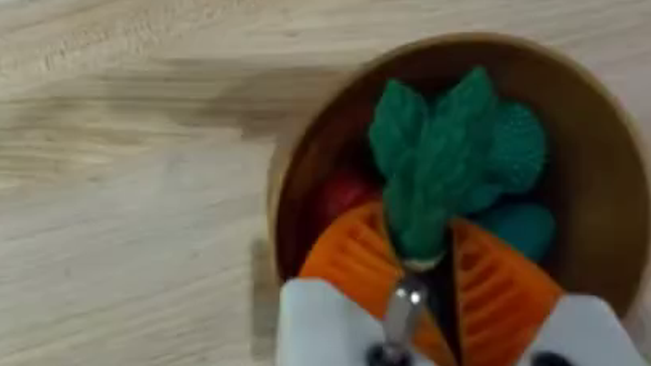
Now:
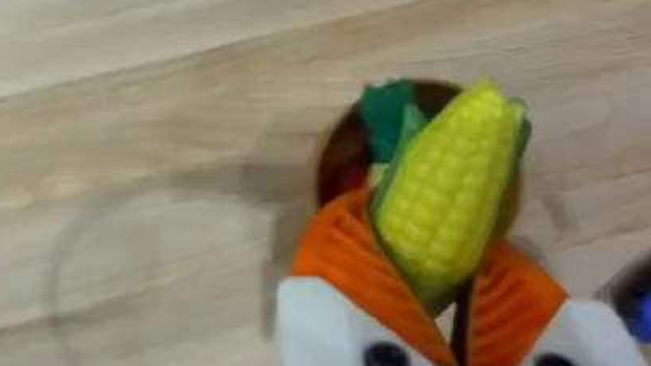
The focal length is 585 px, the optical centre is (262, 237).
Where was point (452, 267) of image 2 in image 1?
moved
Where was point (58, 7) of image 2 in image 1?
out of view
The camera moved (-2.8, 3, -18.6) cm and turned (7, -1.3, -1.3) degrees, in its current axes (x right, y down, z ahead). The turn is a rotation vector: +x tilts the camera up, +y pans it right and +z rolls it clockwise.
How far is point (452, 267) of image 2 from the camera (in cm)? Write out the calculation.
In image 1: it moved, so can't triangulate
Estimated depth ≈ 16.8 cm
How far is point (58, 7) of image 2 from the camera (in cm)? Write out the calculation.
In image 1: out of view, so can't triangulate
Estimated depth ≈ 54.5 cm
